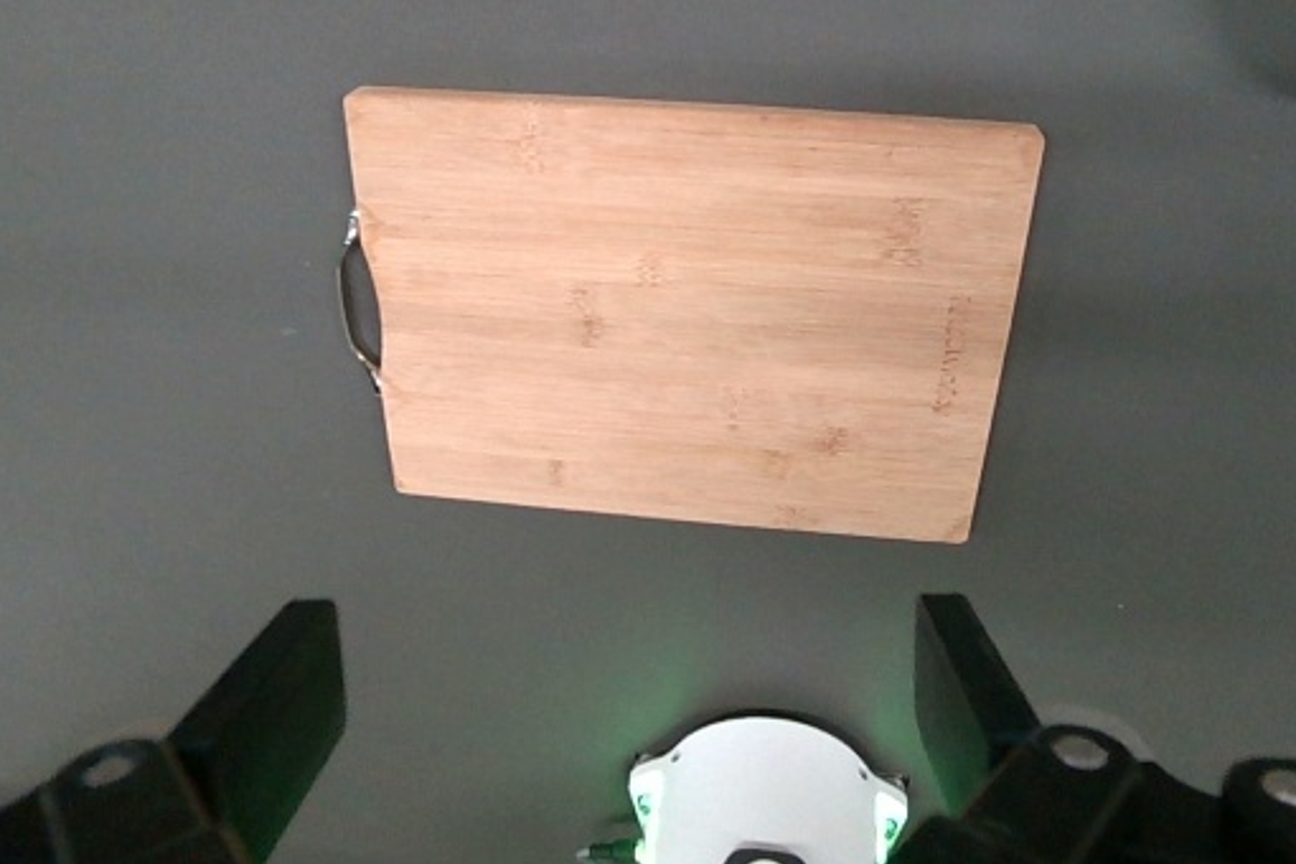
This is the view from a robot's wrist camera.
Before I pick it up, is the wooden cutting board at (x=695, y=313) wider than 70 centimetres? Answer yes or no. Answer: no
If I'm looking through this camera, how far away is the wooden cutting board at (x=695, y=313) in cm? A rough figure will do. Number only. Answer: 50
